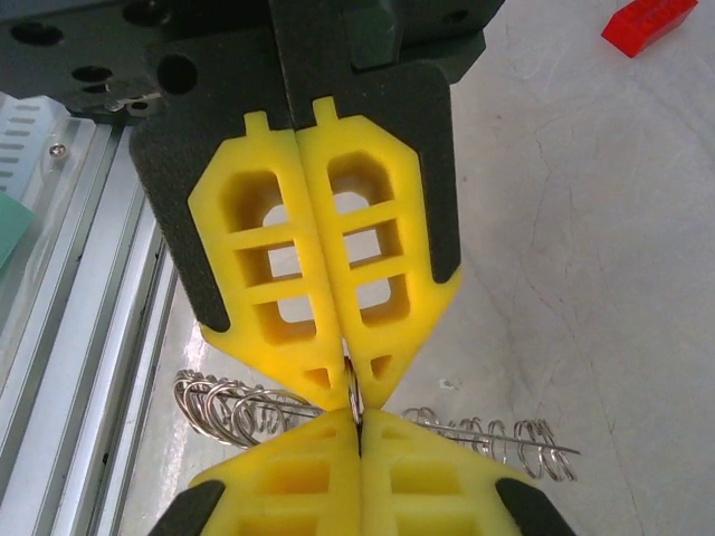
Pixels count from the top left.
distance from camera to the point at (442, 60) (cm)? Answer in JSON. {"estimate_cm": 11.1}
What depth does the camera see the point at (212, 156) at (cm)? Answer in JSON. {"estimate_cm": 7.0}
Quick one: depth of the point at (709, 211) (cm)? Answer in JSON. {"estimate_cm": 29.0}
Tell me the distance between the camera and the point at (393, 269). (in cm) Answer in JSON. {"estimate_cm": 8.1}
Okay, the point at (126, 488) versus the point at (404, 59): which one's closer to the camera? Answer in JSON. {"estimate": "point at (404, 59)"}
Straight-line distance, the point at (212, 156) to the point at (709, 211) (cm)? Answer in JSON. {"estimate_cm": 34.2}
